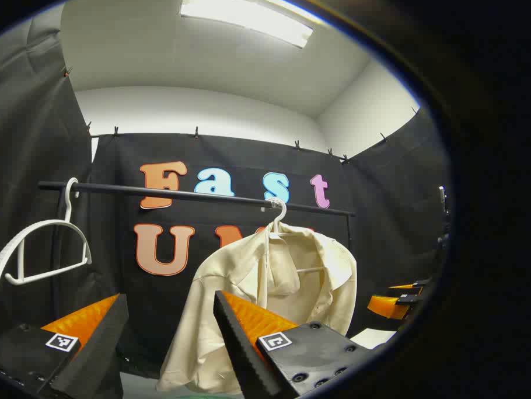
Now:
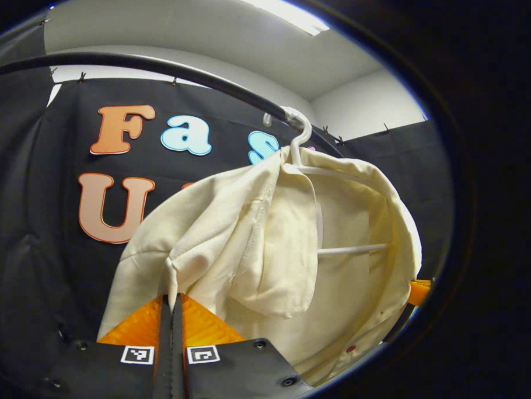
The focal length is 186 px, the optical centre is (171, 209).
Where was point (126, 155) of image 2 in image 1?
[169, 208]
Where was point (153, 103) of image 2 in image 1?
[183, 159]
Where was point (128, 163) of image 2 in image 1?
[171, 214]
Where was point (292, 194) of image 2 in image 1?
[277, 246]
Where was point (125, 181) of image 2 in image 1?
[172, 229]
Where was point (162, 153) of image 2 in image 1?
[197, 204]
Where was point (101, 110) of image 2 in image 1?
[142, 168]
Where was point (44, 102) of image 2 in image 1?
[89, 159]
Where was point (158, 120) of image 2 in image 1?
[190, 174]
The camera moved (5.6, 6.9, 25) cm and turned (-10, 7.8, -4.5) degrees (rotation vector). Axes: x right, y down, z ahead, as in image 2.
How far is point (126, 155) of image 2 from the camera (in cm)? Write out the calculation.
Same point in image 1: (169, 208)
Lens distortion: too large to triangulate
Depth by eye ≈ 76.6 cm
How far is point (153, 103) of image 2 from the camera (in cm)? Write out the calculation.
Same point in image 1: (183, 159)
Lens distortion: too large to triangulate
Depth by eye ≈ 83.5 cm
